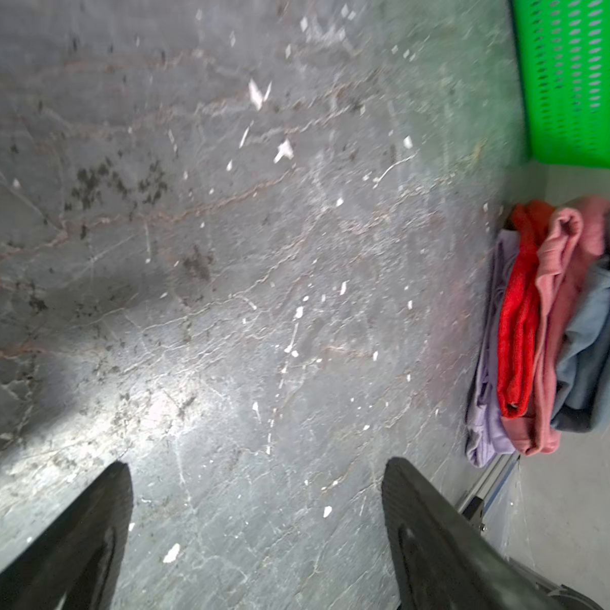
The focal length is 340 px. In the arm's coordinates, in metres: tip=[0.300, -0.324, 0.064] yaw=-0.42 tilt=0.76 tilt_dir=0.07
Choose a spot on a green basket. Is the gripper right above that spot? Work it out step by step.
Green basket: at (600, 49)
Spot straight below the gripper: (170, 417)
Error right in the image ≈ 0.350 m
Error up in the image ≈ 0.208 m
Image right, in the arm's axes = (cos(yaw), sin(yaw)) = (cos(-0.42), sin(-0.42)) = (0.913, -0.408)
Image up, in the arm's axes = (-sin(yaw), cos(yaw)) = (0.408, 0.913)
Move = error right · image right + error up · image up = 0.350 · (0.913, -0.408) + 0.208 · (0.408, 0.913) = (0.404, 0.047) m
Target = tip + move = (0.300, -0.324) + (0.404, 0.047) = (0.704, -0.277) m
Distance to move = √(0.404² + 0.047²) = 0.407 m
Lined up (within 0.02 m)? 0.407 ≥ 0.02, so no
